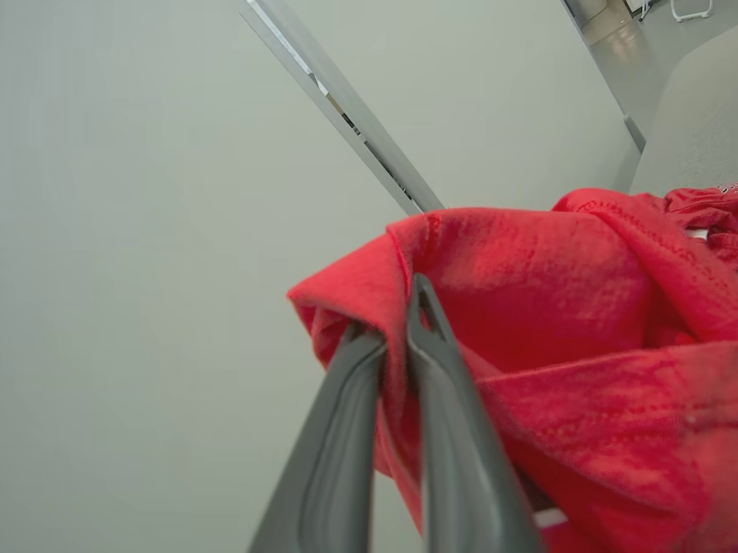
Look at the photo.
checking depth order, point (x=197, y=460) or point (x=549, y=56) nearer the camera? Format: JSON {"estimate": "point (x=197, y=460)"}
checking depth order, point (x=623, y=130) or point (x=34, y=210) nearer the camera? Format: JSON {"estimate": "point (x=34, y=210)"}
checking depth order, point (x=20, y=383) or point (x=385, y=163) nearer the camera? Format: JSON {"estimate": "point (x=20, y=383)"}
What depth would a depth sensor at the camera report for point (x=28, y=228) (meters)? Format: JSON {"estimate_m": 0.404}
Point (x=28, y=228) to point (x=623, y=130), how far (meters)? Format: JSON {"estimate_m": 1.544}
Distance from point (x=549, y=56) to point (x=20, y=383) (meters)? Format: JSON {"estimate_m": 1.348}
